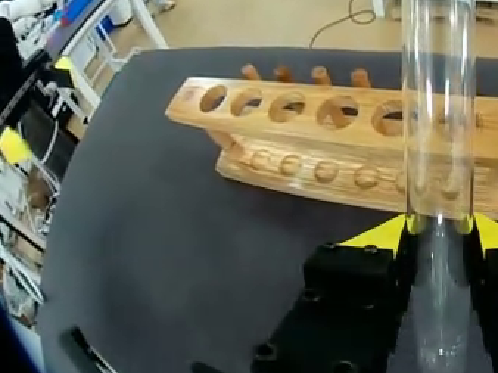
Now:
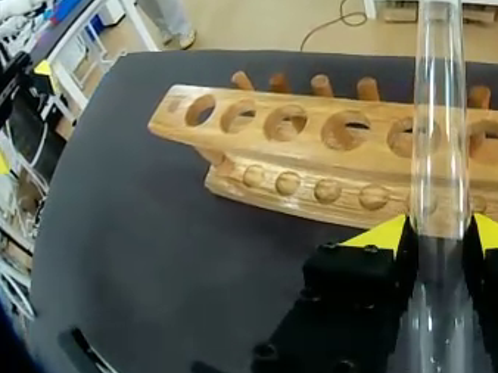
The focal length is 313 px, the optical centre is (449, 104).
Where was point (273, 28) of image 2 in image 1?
[282, 26]
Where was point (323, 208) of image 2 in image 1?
[322, 187]
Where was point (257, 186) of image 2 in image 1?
[263, 168]
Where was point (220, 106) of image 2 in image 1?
[230, 94]
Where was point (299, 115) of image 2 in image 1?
[300, 101]
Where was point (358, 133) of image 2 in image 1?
[349, 115]
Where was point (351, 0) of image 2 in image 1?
out of view
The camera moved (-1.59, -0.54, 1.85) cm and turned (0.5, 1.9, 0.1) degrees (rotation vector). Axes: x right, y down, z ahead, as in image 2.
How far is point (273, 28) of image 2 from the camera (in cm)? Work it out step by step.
Same point in image 1: (282, 26)
Lens distortion: too large to triangulate
Depth ~ 158.5 cm
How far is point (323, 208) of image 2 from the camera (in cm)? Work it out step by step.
Same point in image 1: (322, 187)
Lens distortion: too large to triangulate
Depth ~ 17.4 cm
